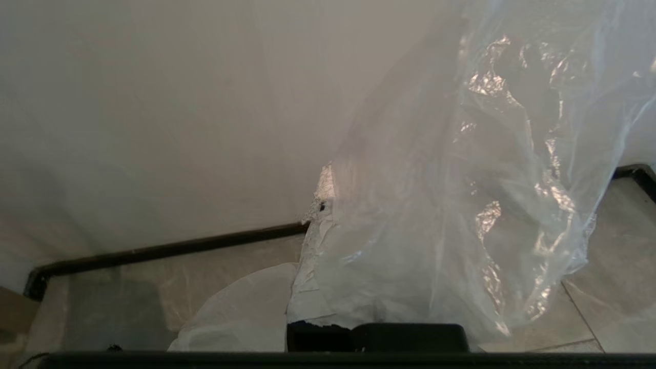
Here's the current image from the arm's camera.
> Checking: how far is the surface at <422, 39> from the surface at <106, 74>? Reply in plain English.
Looks like 44.7 cm.
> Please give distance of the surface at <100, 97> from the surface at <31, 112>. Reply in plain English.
Just about 10.2 cm.
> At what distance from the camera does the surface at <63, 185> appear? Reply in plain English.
The camera is 59.8 cm from the surface at <63, 185>.
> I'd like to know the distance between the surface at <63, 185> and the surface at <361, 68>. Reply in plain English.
It comes to 56.9 cm.
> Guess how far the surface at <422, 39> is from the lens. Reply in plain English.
That's 48.9 cm.
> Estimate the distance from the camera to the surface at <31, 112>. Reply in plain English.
The depth is 47.4 cm.
